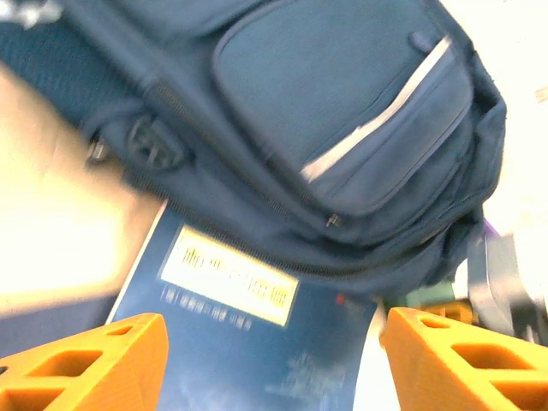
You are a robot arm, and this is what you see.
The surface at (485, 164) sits 28.1 cm from the camera.
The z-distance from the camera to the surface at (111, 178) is 20.8 cm.
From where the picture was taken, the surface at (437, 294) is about 28.0 cm away.
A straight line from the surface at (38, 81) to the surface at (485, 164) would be 32.4 cm long.
